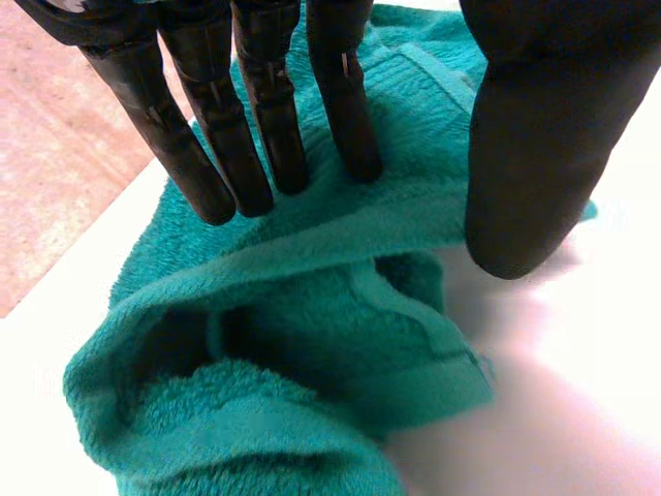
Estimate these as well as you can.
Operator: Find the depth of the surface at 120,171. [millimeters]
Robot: 644 mm
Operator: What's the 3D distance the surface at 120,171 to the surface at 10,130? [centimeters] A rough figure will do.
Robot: 14 cm
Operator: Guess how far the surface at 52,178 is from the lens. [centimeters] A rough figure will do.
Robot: 59 cm
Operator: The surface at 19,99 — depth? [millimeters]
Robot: 548 mm
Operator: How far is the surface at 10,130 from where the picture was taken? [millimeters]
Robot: 547 mm
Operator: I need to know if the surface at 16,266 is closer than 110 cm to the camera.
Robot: yep
